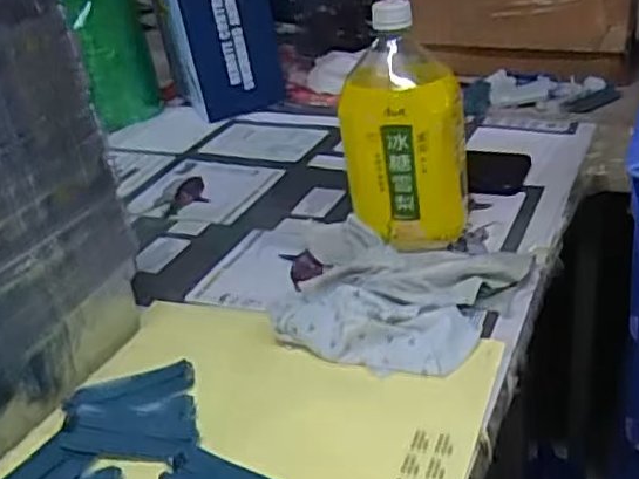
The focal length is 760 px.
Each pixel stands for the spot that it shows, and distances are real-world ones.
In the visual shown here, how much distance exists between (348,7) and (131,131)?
1.200ft

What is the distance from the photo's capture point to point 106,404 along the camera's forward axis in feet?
1.699

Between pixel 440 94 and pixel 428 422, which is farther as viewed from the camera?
pixel 440 94

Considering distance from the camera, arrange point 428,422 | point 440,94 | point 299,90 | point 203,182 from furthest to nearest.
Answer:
point 299,90
point 203,182
point 440,94
point 428,422

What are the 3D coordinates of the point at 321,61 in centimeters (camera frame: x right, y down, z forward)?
(0.4, -25.0, 107.3)

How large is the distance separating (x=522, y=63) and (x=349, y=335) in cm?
58.3

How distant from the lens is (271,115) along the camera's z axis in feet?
3.184

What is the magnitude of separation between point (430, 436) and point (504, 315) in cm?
13.5

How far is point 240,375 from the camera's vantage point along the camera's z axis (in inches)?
21.23

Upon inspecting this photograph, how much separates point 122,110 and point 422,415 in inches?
26.58

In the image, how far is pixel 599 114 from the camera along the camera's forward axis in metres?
0.876

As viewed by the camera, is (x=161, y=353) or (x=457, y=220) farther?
(x=457, y=220)

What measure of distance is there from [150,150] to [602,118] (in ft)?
1.745

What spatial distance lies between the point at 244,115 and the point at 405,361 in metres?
0.542

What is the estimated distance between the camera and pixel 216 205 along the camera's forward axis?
0.776 meters

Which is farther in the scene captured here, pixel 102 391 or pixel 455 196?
pixel 455 196

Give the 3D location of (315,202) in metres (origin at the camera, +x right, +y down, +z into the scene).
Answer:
(-0.003, -0.037, 0.749)

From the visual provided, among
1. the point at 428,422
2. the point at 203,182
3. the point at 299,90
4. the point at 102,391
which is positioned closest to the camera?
the point at 428,422

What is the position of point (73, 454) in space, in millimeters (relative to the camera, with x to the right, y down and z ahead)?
(-149, 132, 485)

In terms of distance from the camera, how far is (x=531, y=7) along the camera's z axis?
92.8cm

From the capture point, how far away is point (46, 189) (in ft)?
1.632

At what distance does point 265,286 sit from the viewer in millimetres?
644

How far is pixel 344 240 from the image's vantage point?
64.0cm
